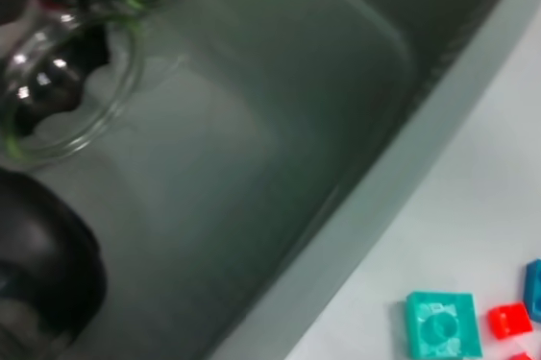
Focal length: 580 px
### Is the claim 'the red block at <509, 320> is not on the left side of the photo' correct?
yes

### If you guide a person sharing the camera's view toward the red block at <509, 320> by clock directions, with 12 straight ahead, is it closer to 9 o'clock or 3 o'clock?
3 o'clock

